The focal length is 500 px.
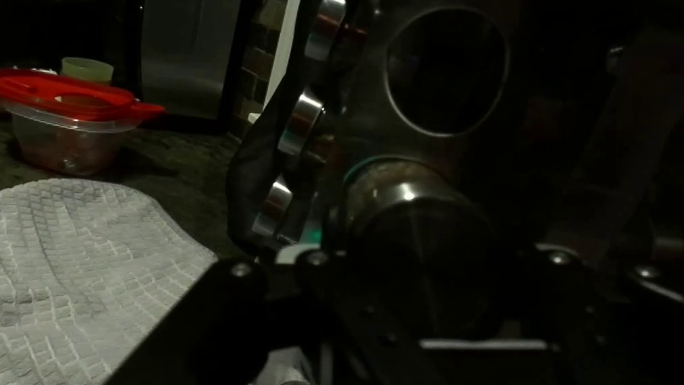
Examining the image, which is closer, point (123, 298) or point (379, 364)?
point (379, 364)

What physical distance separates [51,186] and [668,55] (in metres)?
0.608

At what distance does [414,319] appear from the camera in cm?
14.2

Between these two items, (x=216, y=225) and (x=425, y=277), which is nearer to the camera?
(x=425, y=277)

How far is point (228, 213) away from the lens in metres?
0.689

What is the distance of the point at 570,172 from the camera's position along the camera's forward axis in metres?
0.187

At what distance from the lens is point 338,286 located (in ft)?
0.354

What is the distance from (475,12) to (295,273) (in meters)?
0.109

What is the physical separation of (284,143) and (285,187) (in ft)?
0.089

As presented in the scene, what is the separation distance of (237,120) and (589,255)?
2.923 ft

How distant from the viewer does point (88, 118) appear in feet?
2.088

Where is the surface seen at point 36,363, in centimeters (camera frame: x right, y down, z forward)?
(-22.1, 12.4, 35.1)

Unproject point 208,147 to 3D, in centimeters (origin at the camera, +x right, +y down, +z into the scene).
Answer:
(-25.4, -8.6, 92.8)

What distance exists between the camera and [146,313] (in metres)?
0.430

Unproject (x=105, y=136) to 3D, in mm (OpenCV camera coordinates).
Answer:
(-325, -78, 665)

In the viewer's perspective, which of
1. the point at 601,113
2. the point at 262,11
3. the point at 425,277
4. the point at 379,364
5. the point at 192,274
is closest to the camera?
the point at 379,364

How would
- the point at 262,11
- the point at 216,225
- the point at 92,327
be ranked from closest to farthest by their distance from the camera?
1. the point at 92,327
2. the point at 216,225
3. the point at 262,11

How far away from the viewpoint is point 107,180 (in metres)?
0.681

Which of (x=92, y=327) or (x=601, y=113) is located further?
(x=92, y=327)

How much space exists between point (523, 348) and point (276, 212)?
0.198 meters

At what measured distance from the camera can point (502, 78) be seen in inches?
6.93

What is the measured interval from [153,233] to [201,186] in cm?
18.7

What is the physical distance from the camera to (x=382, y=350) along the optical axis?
8.7 centimetres
